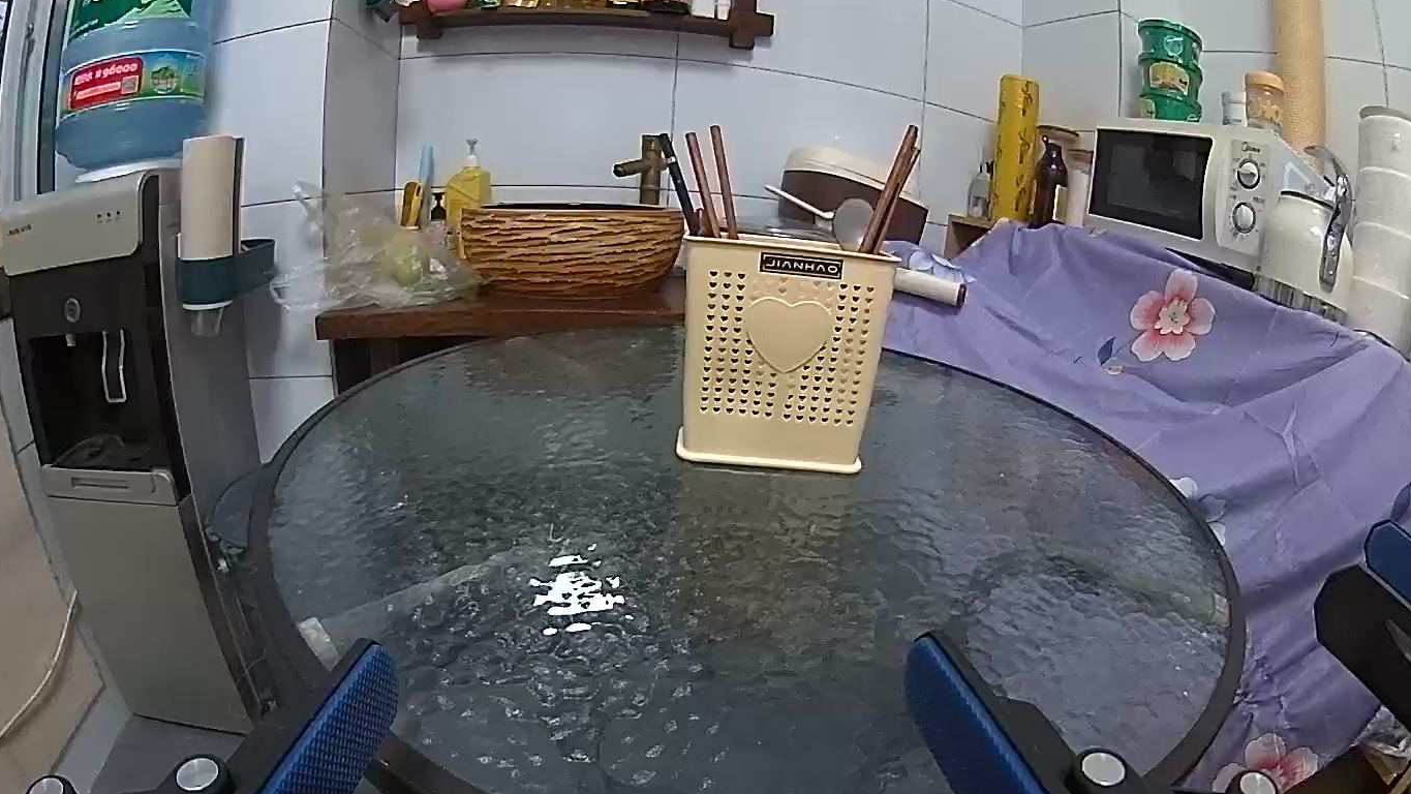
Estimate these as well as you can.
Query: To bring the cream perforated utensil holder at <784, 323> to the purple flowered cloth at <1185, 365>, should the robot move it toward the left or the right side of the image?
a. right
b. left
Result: a
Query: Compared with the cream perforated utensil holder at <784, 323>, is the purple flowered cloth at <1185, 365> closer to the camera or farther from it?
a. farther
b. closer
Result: a
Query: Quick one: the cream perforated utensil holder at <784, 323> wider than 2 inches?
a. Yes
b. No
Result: a
